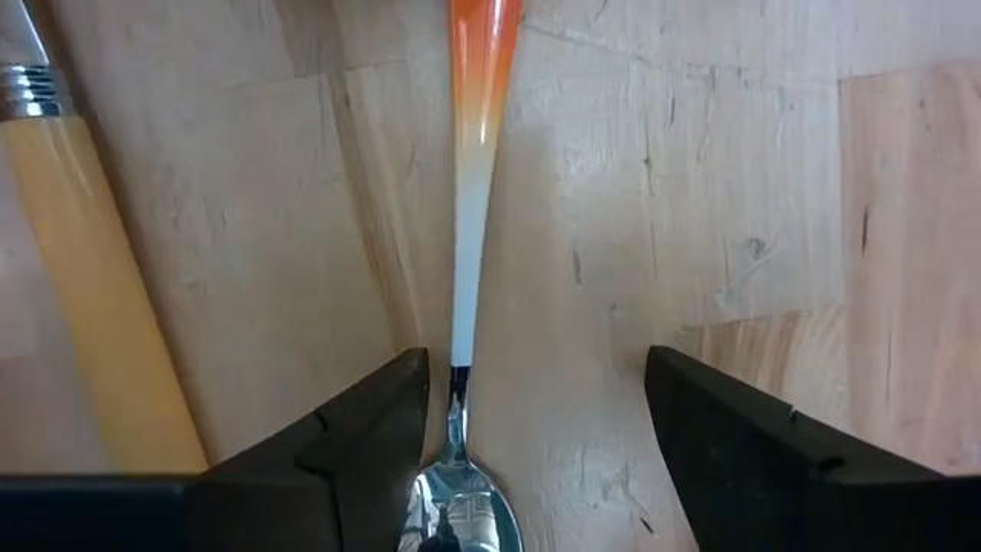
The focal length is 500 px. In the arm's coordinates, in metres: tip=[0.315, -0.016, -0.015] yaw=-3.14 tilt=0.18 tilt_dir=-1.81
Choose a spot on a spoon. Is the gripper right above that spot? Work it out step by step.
Spoon: pixel (465, 262)
Spot straight below the gripper: (540, 366)
Gap right in the image ≈ -0.016 m
Gap up in the image ≈ 0.023 m
Image right, in the arm's axes = (cos(yaw), sin(yaw)) = (cos(-3.14), sin(-3.14)) = (-1.000, -0.002)
Image up, in the arm's axes = (-sin(yaw), cos(yaw)) = (0.002, -1.000)
Move = gap right × image right + gap up × image up = -0.016 × (-1.000, -0.002) + 0.023 × (0.002, -1.000) = (0.016, -0.023) m
Goal = tip + move = (0.315, -0.016) + (0.016, -0.023) = (0.331, -0.039) m
Distance to move = √(0.016² + (-0.023)²) = 0.028 m
Lined up (within 0.02 m)? 0.028 ≥ 0.02, so no
